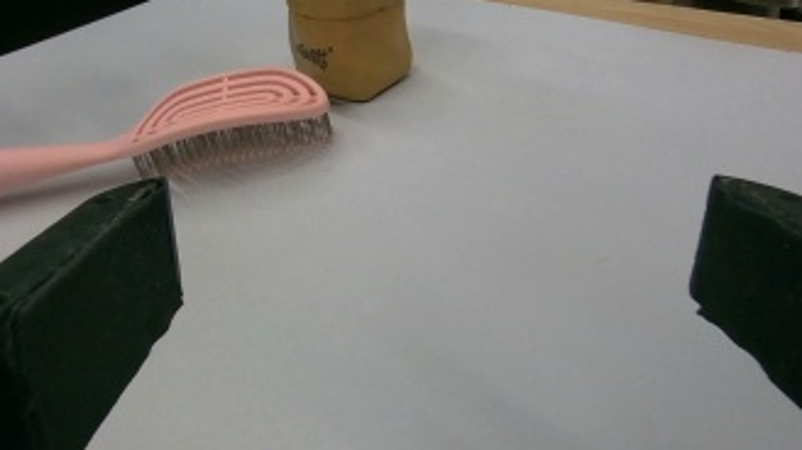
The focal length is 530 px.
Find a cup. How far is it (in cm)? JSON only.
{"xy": [353, 28], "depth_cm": 32.1}
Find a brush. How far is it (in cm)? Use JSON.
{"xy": [150, 140], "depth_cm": 29.1}
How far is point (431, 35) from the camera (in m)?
0.425
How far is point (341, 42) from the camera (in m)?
0.326
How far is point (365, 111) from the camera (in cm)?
34.1
